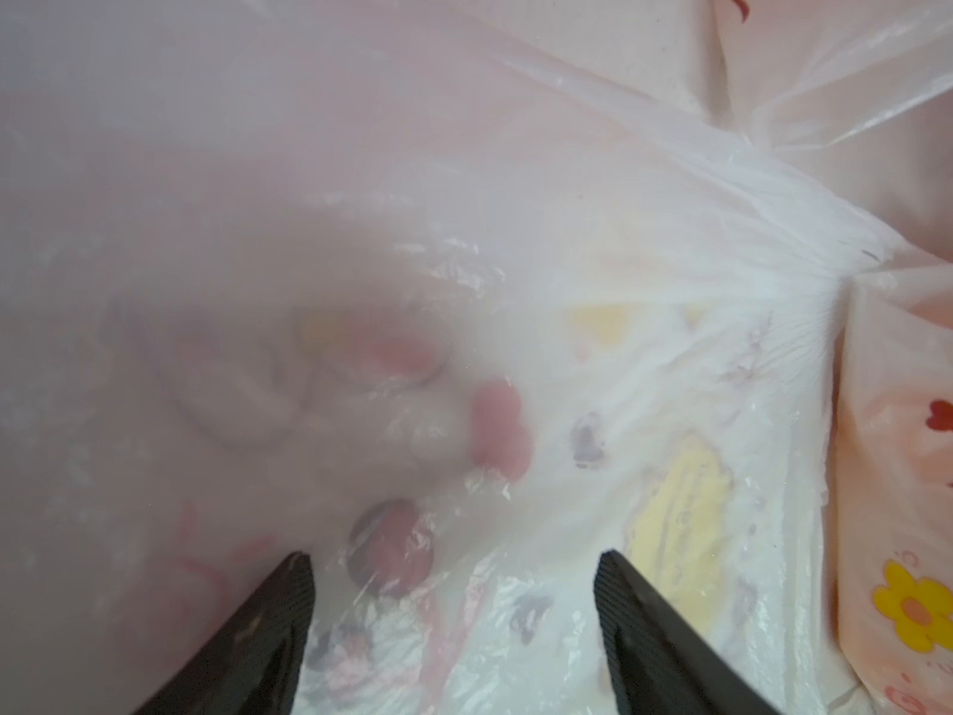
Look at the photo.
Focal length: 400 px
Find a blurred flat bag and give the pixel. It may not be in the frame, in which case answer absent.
<682, 372>
